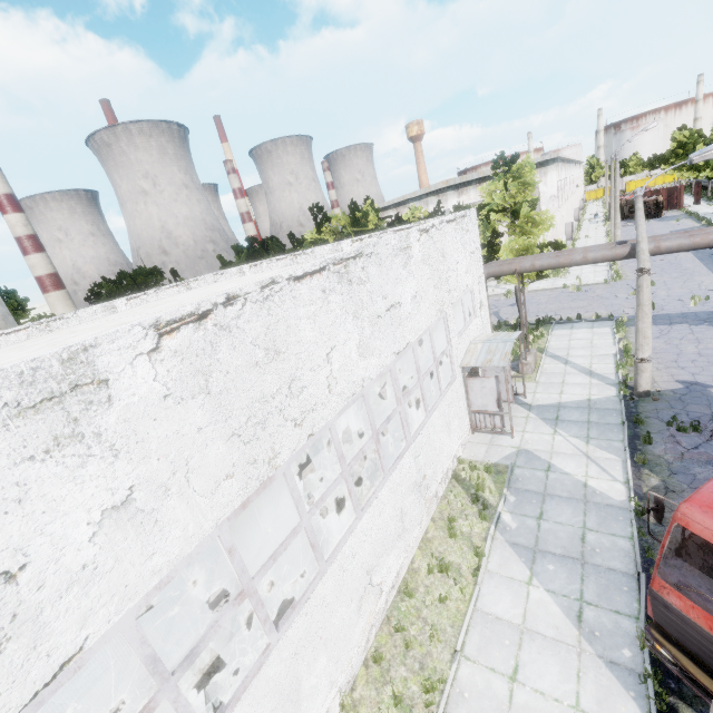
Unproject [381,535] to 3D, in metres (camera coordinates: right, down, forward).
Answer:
(0.58, 4.12, 8.21)

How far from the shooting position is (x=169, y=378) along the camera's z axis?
4.25 m

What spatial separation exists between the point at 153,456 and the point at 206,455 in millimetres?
684

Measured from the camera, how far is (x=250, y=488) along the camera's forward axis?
5.19 m

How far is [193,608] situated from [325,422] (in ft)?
24.1

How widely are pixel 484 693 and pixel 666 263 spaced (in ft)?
111

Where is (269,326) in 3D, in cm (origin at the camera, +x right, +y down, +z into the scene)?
(-136, -46, 553)

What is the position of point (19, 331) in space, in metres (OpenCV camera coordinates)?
(-15.79, -1.17, 16.70)

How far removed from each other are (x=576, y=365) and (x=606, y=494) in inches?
331

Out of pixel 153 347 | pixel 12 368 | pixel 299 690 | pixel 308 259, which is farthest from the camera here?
pixel 308 259

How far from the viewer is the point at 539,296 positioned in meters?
28.2

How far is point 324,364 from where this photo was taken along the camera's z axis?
662cm

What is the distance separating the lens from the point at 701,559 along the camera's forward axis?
19.3 feet

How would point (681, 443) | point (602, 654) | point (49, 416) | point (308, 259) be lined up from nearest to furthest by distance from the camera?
point (49, 416)
point (602, 654)
point (681, 443)
point (308, 259)

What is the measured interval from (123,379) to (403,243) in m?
7.41

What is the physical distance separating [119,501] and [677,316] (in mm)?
25072

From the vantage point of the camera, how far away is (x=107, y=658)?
348 inches

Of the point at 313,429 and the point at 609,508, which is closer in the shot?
the point at 313,429

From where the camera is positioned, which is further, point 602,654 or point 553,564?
point 553,564

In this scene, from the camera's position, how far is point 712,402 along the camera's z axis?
40.1ft

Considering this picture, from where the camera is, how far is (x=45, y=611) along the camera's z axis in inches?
129

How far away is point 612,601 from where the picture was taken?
744cm

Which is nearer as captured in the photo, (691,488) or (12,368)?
(12,368)
